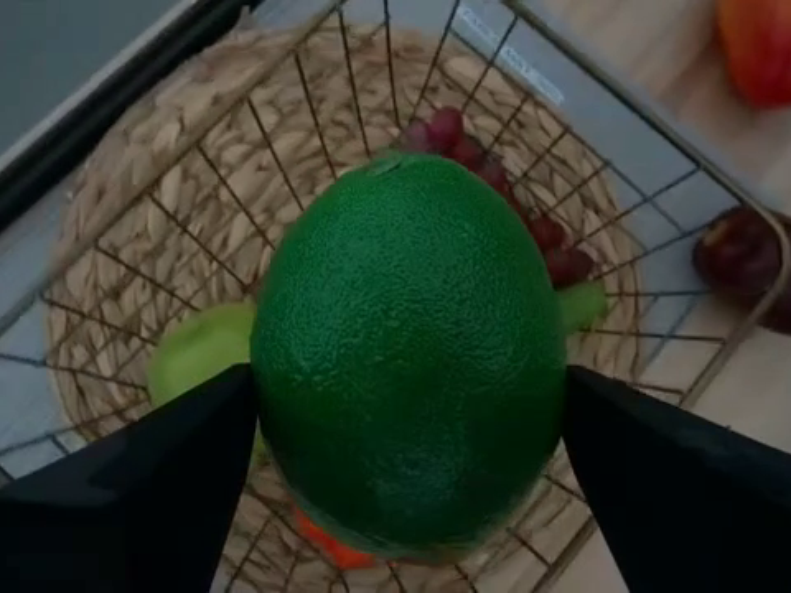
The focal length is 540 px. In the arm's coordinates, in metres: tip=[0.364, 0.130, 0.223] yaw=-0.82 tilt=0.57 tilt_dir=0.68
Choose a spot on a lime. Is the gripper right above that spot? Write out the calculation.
Lime: pixel (409, 350)
Spot straight below the gripper: (415, 394)
Offset right in the image ≈ -0.004 m
Offset up in the image ≈ 0.006 m
Image right, in the arm's axes = (cos(yaw), sin(yaw)) = (cos(-0.82), sin(-0.82)) = (0.682, -0.731)
Image up, in the arm's axes = (-sin(yaw), cos(yaw)) = (0.731, 0.682)
Move = offset right · image right + offset up · image up = -0.004 · (0.682, -0.731) + 0.006 · (0.731, 0.682) = (0.002, 0.007) m
Goal = tip + move = (0.364, 0.130) + (0.002, 0.007) = (0.366, 0.137) m
Length of the move = √(0.002² + 0.007²) = 0.007 m
Lined up (within 0.02 m)? 0.007 < 0.02, so yes
